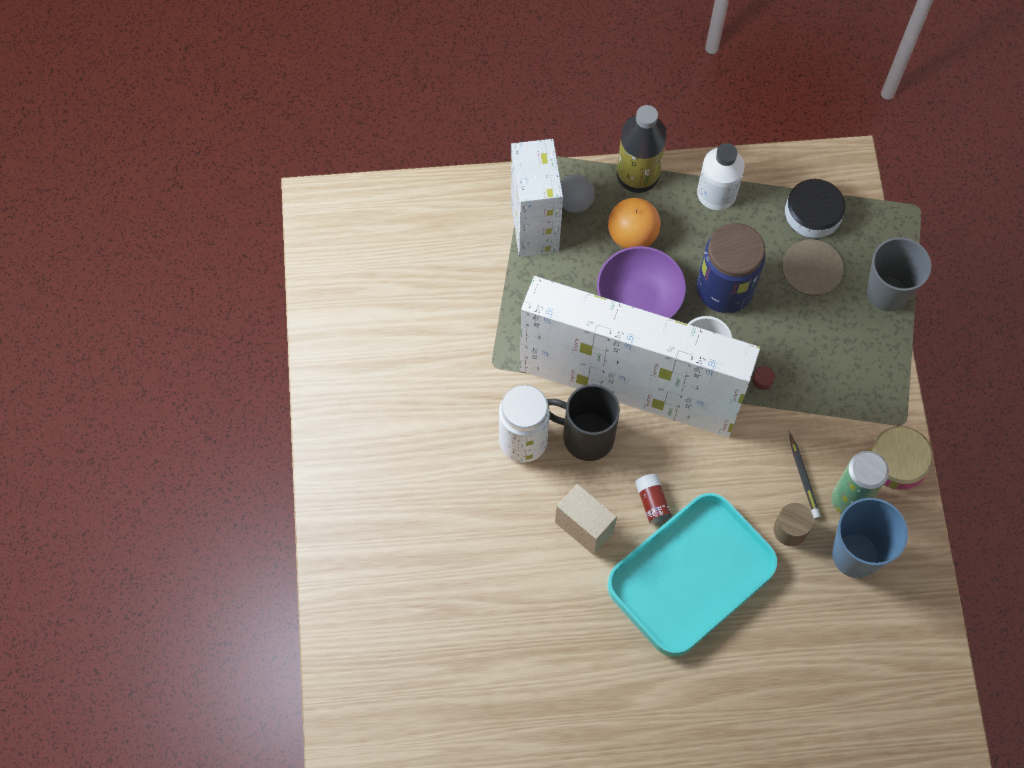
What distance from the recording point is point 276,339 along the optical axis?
3321 mm

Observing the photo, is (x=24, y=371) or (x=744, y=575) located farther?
(x=24, y=371)

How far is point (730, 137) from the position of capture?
11.472ft

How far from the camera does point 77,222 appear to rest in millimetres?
3413

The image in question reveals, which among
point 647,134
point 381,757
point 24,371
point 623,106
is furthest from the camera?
point 623,106

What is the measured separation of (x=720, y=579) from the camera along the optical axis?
2302 millimetres

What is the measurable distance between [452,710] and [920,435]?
74.8 centimetres

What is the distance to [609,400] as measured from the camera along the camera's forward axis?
2.312 meters

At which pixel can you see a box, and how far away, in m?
(536, 197), 2.325 m

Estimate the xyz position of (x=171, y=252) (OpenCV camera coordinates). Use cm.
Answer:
(-68.3, -26.4, 338.9)

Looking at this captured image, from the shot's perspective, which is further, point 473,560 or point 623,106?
point 623,106

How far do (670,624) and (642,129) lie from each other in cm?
69.4

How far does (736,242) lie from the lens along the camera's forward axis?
2.345 metres

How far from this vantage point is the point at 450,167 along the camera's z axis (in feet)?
8.329

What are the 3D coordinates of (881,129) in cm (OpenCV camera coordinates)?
(76.7, -52.8, 350.6)

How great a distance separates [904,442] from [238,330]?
4.839 feet

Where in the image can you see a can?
[860, 479]

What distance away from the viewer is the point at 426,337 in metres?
2.435

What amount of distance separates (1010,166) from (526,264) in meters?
1.441
